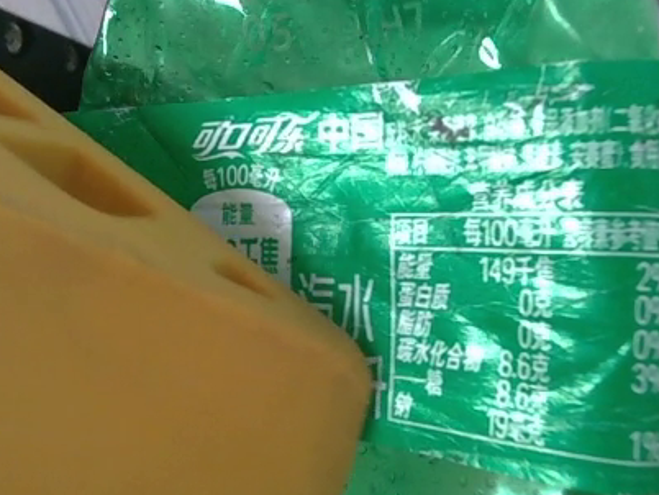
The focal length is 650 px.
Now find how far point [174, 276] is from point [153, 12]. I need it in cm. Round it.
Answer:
Best guess: 4 centimetres.
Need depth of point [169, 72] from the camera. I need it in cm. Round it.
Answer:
The depth is 7 centimetres.
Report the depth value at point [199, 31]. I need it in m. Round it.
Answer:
0.07 metres from the camera.
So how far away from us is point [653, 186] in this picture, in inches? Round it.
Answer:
Roughly 2 inches from the viewpoint.
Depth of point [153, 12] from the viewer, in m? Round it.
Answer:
The camera is 0.07 metres from point [153, 12].
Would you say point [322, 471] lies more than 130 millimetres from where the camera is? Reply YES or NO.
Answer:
NO.
